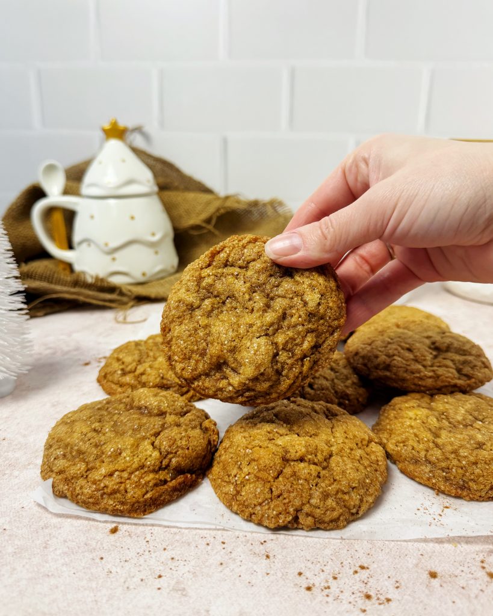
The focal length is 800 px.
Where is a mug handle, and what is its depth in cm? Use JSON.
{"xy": [42, 228], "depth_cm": 68.8}
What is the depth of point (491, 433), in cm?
44.2
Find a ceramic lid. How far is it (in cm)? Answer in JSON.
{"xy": [117, 169], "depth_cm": 66.4}
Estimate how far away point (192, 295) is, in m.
0.436
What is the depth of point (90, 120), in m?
0.824
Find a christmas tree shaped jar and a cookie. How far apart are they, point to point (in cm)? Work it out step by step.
Christmas tree shaped jar: pixel (111, 216), depth ~ 66.1 cm
Cookie: pixel (250, 324), depth ~ 43.2 cm
Difference across the image ~ 14.2 cm
Depth difference = 66.1 - 43.2 = 22.9 cm
Straight-line distance = sqrt(difference across the image**2 + depth difference**2) = sqrt(14.2**2 + 22.9**2) = 26.9 cm
